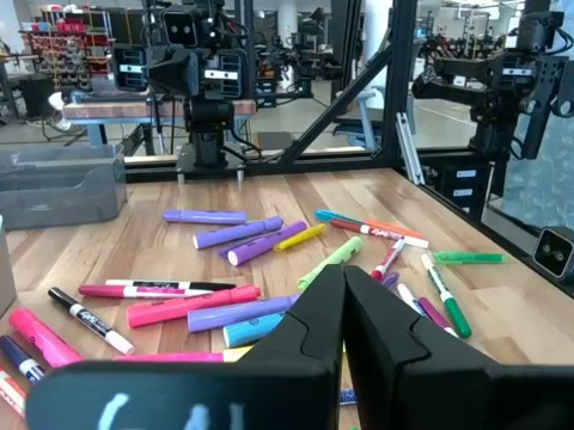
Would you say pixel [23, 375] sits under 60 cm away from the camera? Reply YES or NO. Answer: YES
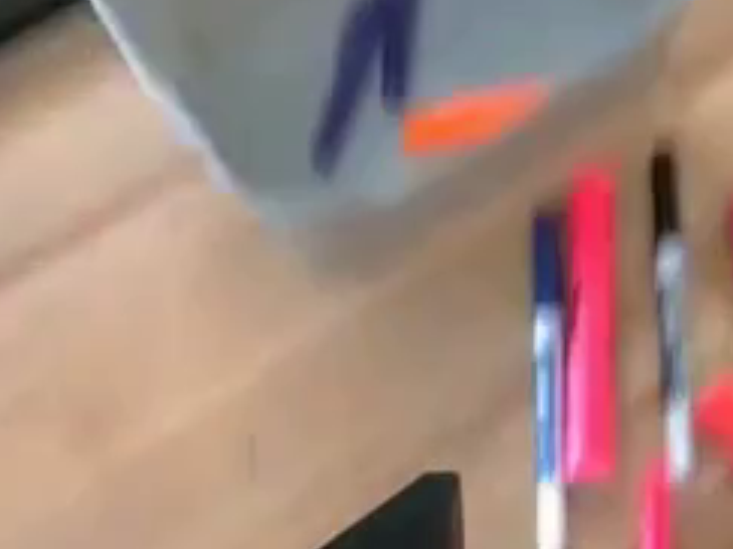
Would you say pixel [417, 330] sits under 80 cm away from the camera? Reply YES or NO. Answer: YES
